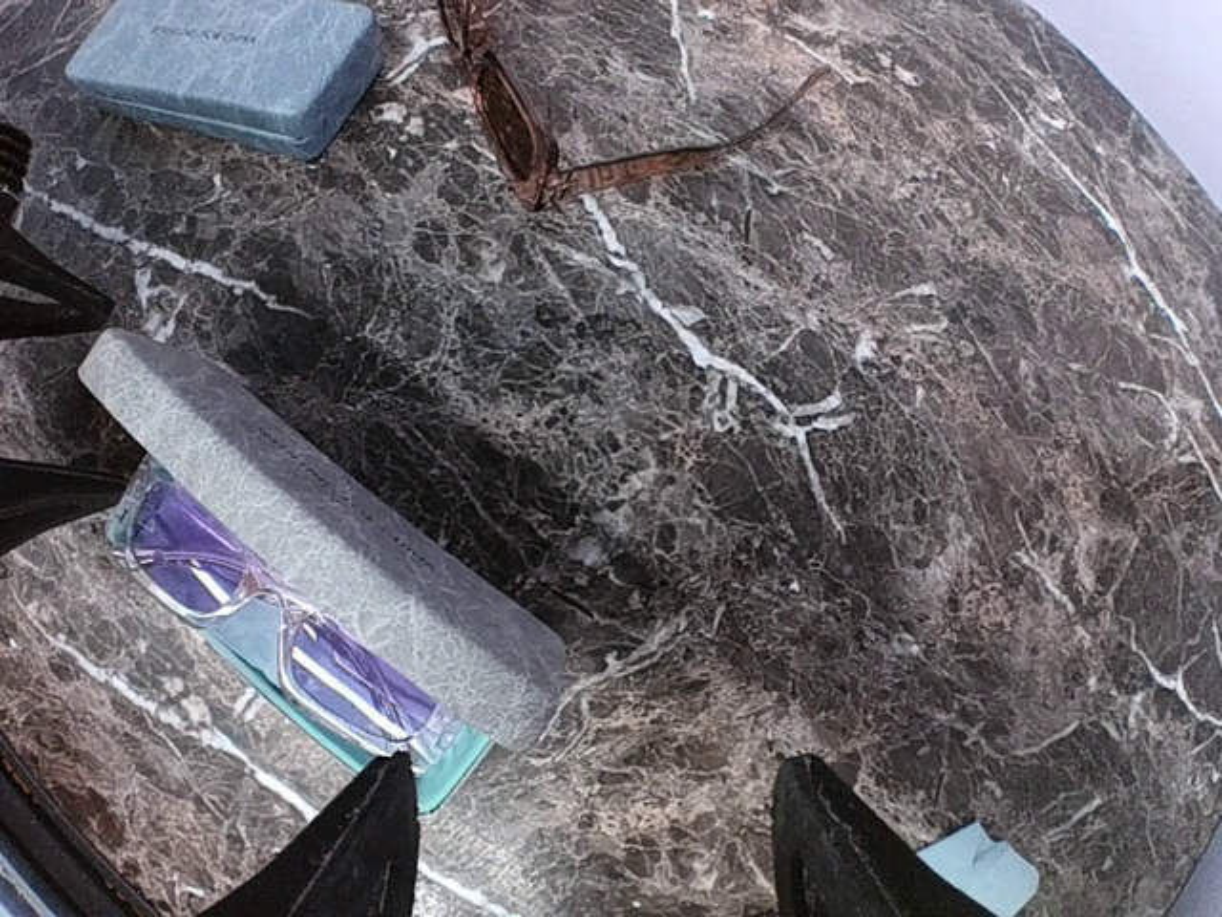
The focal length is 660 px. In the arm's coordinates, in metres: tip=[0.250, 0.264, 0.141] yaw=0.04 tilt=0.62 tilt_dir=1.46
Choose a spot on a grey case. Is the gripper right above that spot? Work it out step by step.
Grey case: at (472, 648)
Spot straight below the gripper: (558, 668)
Error right in the image ≈ -0.023 m
Error up in the image ≈ 0.018 m
Image right, in the arm's axes = (cos(yaw), sin(yaw)) = (cos(0.04), sin(0.04)) = (0.999, 0.040)
Image up, in the arm's axes = (-sin(yaw), cos(yaw)) = (-0.040, 0.999)
Move = error right · image right + error up · image up = -0.023 · (0.999, 0.040) + 0.018 · (-0.040, 0.999) = (-0.024, 0.017) m
New position = tip + move = (0.250, 0.264) + (-0.024, 0.017) = (0.226, 0.281) m
Distance to move = √((-0.024)² + 0.017²) = 0.029 m
Lined up (within 0.02 m)? 0.029 ≥ 0.02, so no
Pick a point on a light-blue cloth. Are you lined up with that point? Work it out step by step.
Light-blue cloth: at (978, 864)
Spot straight below the gripper: (558, 668)
Error right in the image ≈ 0.183 m
Error up in the image ≈ -0.106 m
Image right, in the arm's axes = (cos(yaw), sin(yaw)) = (cos(0.04), sin(0.04)) = (0.999, 0.040)
Image up, in the arm's axes = (-sin(yaw), cos(yaw)) = (-0.040, 0.999)
Move = error right · image right + error up · image up = 0.183 · (0.999, 0.040) + (-0.106) · (-0.040, 0.999) = (0.187, -0.099) m
New position = tip + move = (0.250, 0.264) + (0.187, -0.099) = (0.437, 0.165) m
Distance to move = √(0.187² + (-0.099)²) = 0.212 m
Lined up (within 0.02 m)? 0.212 ≥ 0.02, so no
